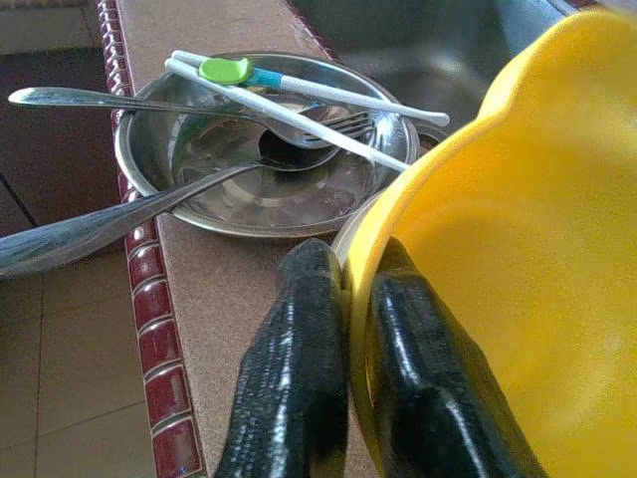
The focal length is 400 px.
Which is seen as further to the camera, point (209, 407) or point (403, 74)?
point (403, 74)

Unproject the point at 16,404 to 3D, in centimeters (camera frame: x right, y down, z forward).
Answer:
(-62.1, 35.1, 82.4)

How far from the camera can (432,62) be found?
58.2cm

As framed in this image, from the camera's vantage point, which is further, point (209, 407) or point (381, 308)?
point (209, 407)

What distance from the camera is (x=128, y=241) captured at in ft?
0.633

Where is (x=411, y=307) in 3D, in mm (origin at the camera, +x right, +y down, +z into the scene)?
(15, 12, 66)

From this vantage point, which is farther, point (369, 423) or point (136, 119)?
point (136, 119)

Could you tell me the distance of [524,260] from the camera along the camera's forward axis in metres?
0.143

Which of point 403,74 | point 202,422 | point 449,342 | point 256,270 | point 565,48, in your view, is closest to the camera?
point 449,342

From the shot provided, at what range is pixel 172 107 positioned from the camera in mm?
213

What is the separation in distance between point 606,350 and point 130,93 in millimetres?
286

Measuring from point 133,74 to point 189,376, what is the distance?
0.215m

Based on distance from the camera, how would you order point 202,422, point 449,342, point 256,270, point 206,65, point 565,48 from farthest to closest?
point 206,65, point 256,270, point 202,422, point 565,48, point 449,342

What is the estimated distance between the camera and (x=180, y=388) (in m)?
0.151

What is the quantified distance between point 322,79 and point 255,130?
0.170 feet

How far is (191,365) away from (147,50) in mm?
240

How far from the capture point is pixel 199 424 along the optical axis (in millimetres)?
143

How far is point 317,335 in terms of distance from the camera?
6.2 centimetres

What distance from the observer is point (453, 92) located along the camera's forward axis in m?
0.561

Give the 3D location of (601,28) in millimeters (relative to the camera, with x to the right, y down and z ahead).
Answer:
(66, -48, 94)

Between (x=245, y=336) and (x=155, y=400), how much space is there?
0.040 metres

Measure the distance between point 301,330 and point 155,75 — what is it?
26.7 centimetres

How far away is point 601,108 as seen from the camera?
0.122m
